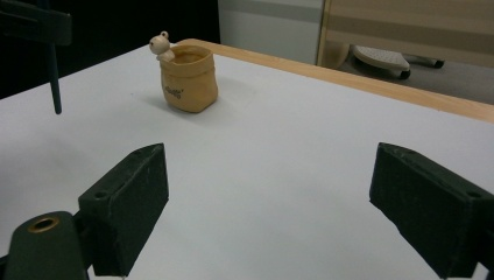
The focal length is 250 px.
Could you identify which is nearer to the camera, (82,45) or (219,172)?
(219,172)

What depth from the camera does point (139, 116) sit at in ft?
1.223

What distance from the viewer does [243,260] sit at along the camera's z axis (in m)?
0.204

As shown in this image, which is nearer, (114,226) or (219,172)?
(114,226)

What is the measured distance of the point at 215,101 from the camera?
15.63 inches

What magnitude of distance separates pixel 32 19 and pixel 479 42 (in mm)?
1451

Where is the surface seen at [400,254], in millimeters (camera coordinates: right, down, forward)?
(123, 92, 202)

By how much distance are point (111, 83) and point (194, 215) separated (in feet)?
1.128

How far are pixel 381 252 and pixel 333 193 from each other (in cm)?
6.5

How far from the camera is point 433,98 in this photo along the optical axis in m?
0.414

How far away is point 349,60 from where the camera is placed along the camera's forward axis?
1.898 m

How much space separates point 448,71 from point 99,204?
221.0 centimetres

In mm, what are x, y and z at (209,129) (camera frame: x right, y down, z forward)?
(-48, -13, 339)

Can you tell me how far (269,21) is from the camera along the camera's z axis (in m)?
1.468

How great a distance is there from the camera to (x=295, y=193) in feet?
0.831

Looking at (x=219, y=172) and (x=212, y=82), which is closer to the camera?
(x=219, y=172)

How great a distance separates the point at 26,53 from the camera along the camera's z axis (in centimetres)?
87.0
